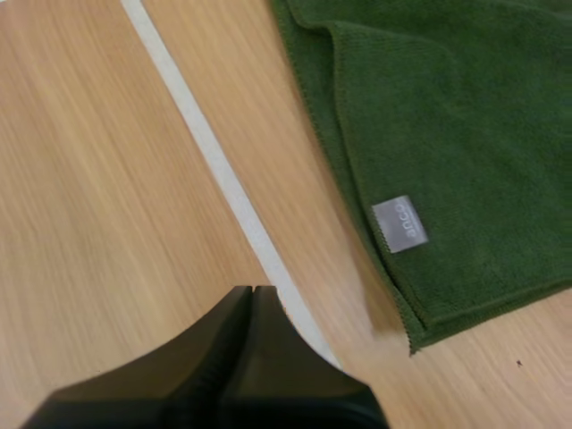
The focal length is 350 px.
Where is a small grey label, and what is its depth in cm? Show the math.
Position in the image: (399, 224)
Opposite edges: (389, 199), (410, 247)
Apparent size = √((410 − 389)² + (247 − 199)²) = 52 px
True size ≈ 3.2 cm
Distance = focal length × true size ÷ apparent size = 350 × 3.2 ÷ 52 = 21.5 cm
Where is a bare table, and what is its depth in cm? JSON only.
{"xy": [88, 179], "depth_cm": 20.9}
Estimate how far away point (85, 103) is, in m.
0.218
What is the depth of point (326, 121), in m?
0.227
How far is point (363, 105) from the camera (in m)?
0.227
